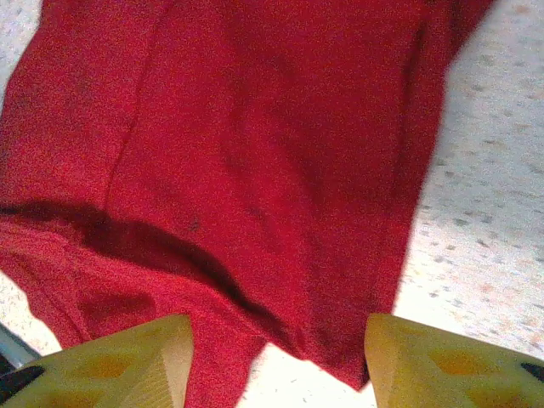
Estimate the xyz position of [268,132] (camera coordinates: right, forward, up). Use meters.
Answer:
(-0.002, 0.157, 0.035)

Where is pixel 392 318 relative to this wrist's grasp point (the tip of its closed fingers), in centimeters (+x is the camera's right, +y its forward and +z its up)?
(2.9, -0.8, 0.6)

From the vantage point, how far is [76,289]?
0.220 metres

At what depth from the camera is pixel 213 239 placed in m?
0.178

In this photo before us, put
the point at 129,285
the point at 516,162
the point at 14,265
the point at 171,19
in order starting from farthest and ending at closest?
the point at 14,265
the point at 129,285
the point at 171,19
the point at 516,162

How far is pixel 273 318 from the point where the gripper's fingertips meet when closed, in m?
0.073

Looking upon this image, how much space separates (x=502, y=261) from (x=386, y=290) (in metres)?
0.048

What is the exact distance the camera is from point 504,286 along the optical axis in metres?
0.136

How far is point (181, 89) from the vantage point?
173 mm

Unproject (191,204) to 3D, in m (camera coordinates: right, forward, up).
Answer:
(-0.044, 0.182, 0.002)

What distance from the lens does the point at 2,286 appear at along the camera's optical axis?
285 mm

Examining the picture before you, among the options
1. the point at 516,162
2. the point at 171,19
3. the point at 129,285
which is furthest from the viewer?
the point at 129,285

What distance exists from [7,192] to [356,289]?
0.253m

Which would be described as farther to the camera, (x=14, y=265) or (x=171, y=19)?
(x=14, y=265)

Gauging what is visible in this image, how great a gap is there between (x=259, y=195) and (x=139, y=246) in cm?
7.8

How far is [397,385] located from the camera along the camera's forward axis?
0.233ft

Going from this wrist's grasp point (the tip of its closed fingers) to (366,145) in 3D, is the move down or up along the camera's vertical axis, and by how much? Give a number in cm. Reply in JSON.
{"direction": "up", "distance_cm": 6.0}

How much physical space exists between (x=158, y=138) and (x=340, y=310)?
0.131m

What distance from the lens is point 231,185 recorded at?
0.170 m

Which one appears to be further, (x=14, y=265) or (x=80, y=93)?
(x=14, y=265)

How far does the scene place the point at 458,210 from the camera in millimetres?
140

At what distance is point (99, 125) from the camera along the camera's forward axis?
20.1cm

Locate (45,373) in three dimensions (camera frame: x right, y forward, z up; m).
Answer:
(-0.042, 0.061, -0.031)

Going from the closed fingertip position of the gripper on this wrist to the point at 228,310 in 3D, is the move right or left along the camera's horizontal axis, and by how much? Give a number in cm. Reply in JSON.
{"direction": "left", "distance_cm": 2.4}

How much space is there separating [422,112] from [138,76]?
0.486ft

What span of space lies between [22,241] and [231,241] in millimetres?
147
